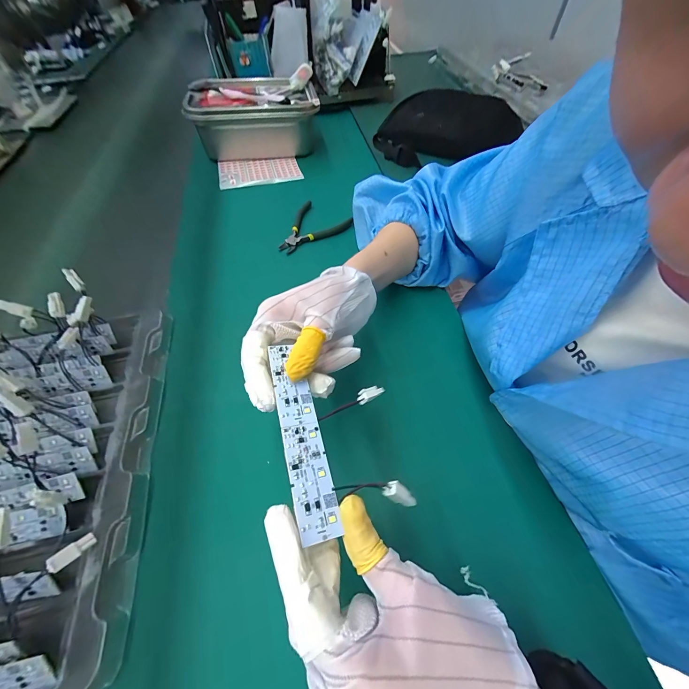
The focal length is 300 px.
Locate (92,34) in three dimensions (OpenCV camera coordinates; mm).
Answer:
(-769, -945, 909)

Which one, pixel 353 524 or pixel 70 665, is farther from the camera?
pixel 70 665

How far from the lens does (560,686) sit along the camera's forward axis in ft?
0.463

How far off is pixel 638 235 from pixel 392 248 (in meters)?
0.202

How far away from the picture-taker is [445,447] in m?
0.331

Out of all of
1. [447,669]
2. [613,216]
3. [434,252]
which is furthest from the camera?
[434,252]

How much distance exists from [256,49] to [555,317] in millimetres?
780

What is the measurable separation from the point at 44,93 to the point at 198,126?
26.07 inches

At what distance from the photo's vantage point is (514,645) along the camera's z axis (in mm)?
147

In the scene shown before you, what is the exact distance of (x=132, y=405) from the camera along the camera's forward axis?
28.0 centimetres

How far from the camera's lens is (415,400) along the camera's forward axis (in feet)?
1.165

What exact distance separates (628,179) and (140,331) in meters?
0.440

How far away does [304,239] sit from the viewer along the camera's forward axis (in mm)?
448

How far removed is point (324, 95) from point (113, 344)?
72.7cm

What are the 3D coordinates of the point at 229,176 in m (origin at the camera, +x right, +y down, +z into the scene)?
(-0.212, -0.311, 0.551)

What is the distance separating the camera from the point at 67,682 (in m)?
0.185

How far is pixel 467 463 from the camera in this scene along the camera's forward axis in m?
0.317

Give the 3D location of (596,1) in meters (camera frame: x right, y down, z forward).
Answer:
(1.169, -1.592, 1.382)

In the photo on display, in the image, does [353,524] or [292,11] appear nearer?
[353,524]

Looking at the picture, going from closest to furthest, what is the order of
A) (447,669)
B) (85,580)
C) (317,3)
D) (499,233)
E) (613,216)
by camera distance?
(447,669) < (613,216) < (85,580) < (499,233) < (317,3)

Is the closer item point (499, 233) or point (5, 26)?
point (499, 233)

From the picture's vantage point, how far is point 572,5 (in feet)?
4.414

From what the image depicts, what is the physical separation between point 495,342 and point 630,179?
0.400 ft
